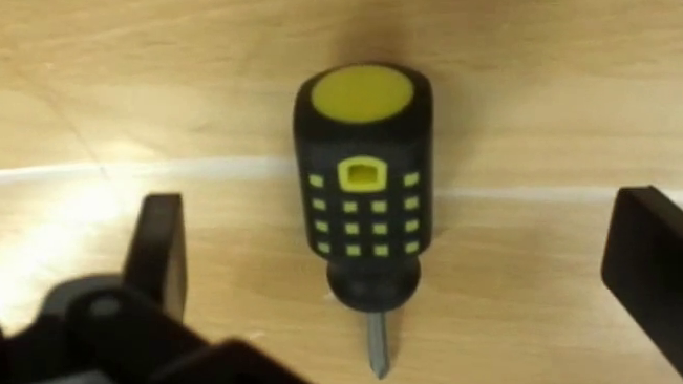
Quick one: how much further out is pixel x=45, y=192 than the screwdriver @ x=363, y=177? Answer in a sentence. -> Pixel x=45, y=192 sits deeper in the scene than the screwdriver @ x=363, y=177, by 52 millimetres.
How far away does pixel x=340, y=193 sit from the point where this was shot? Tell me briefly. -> Judging by eye, pixel x=340, y=193 is 153 millimetres from the camera.
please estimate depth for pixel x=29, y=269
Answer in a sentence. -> The estimated depth of pixel x=29, y=269 from the camera is 217 millimetres.
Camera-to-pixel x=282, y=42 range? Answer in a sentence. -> The distance between the camera and pixel x=282, y=42 comes out to 177 millimetres.
